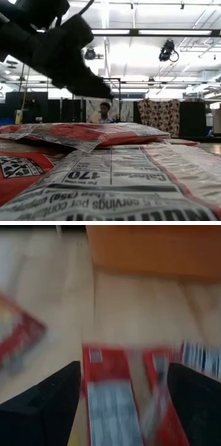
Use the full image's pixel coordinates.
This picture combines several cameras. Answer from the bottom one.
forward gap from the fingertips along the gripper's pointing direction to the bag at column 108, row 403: 0.034 metres
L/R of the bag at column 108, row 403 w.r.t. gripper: left
